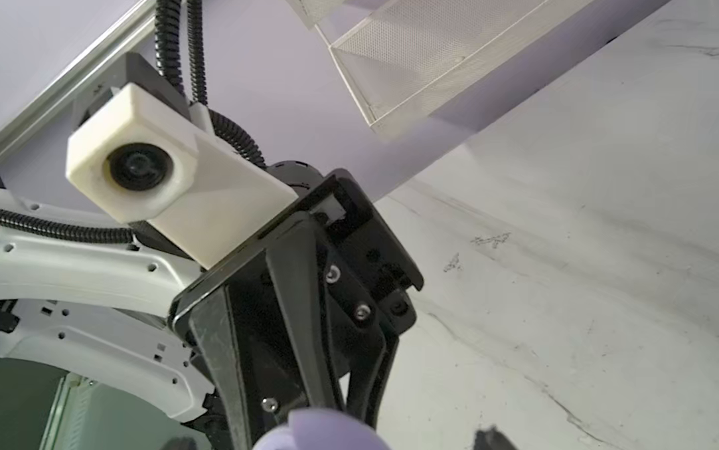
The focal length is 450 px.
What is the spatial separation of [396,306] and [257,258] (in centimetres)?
6.4

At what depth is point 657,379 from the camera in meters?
0.405

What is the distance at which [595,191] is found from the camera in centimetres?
53.2

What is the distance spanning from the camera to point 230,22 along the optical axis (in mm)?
548

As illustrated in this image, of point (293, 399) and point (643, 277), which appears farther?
point (643, 277)

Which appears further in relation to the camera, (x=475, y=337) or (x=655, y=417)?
(x=475, y=337)

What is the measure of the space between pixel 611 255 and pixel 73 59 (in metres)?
0.665

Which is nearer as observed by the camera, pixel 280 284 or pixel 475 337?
pixel 280 284

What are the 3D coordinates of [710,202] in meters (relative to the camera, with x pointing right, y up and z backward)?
(0.341, 0.022, -0.462)

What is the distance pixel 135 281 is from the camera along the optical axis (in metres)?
0.304

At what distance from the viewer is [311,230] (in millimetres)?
165

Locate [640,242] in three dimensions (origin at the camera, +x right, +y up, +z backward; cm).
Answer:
(28.2, -1.5, -47.5)

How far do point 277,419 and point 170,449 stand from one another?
101 millimetres

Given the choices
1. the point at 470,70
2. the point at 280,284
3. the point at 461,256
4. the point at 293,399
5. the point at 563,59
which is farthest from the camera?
the point at 563,59

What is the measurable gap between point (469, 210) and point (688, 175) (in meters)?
0.234

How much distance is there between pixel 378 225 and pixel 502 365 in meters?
0.348

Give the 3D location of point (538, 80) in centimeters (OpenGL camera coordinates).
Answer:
(27.0, 20.7, -69.2)

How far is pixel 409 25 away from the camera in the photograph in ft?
1.892

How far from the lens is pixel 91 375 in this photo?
397mm

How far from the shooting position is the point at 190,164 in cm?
14.3

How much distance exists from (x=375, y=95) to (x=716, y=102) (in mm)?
386

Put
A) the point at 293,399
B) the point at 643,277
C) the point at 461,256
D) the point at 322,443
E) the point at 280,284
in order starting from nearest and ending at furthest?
the point at 322,443, the point at 280,284, the point at 293,399, the point at 643,277, the point at 461,256

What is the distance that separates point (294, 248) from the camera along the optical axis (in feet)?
0.537
